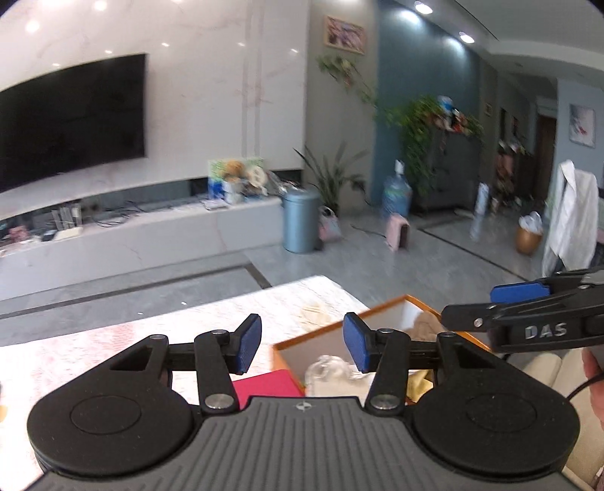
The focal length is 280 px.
farthest of the brown fuzzy garment at (424, 325) and the blue bin at (299, 221) - the blue bin
the yellow cloth at (417, 383) distance to camera - 0.37 meters
farther object (the orange-rimmed cardboard box at (332, 332) | the cream cloth at (332, 381)) - the orange-rimmed cardboard box
nearer item, pixel (287, 394) vs pixel (442, 32) - pixel (287, 394)
farther one between pixel (74, 314) and pixel (157, 189) - pixel (157, 189)
distance from the orange-rimmed cardboard box at (332, 332) to the cream cloth at (332, 381) - 0.10 meters
distance from the blue bin at (299, 221) to the yellow cloth at (417, 383) - 1.50 meters
camera range to pixel (269, 57) - 1.67 meters
